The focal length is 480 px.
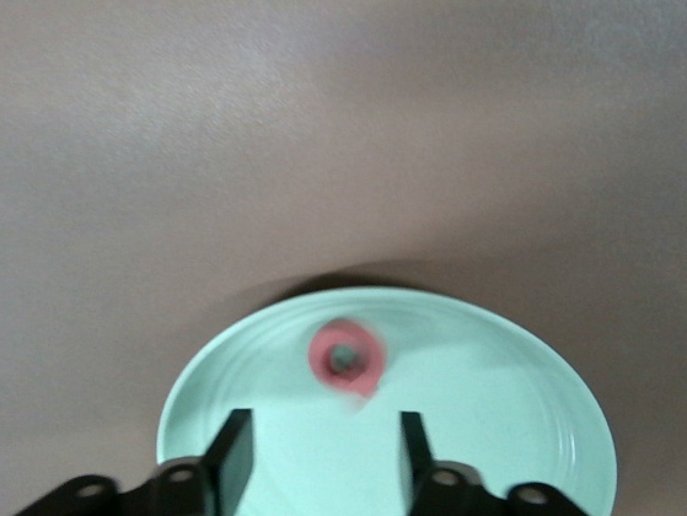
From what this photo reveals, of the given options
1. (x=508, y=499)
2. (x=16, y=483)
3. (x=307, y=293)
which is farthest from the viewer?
(x=16, y=483)

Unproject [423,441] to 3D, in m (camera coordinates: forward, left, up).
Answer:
(0.136, -0.023, -0.053)

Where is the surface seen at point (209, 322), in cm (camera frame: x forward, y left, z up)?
(21.4, 6.0, -2.9)

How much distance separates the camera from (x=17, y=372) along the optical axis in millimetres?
234

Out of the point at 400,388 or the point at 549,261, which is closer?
the point at 549,261

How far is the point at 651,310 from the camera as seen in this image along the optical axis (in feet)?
0.634

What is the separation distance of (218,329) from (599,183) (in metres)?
0.169

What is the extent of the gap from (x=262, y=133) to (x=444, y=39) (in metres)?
0.073

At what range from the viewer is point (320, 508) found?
0.799 ft

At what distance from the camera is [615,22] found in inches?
6.22

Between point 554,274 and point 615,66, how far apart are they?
7.9cm

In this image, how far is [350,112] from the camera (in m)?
0.177

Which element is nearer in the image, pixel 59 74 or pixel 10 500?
pixel 59 74

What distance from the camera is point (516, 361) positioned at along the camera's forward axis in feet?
0.642

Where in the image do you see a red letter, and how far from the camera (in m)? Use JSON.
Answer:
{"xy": [348, 358], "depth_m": 0.207}

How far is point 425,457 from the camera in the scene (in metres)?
0.127

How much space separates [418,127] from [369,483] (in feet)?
0.563

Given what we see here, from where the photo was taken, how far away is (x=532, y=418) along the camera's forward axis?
0.208m
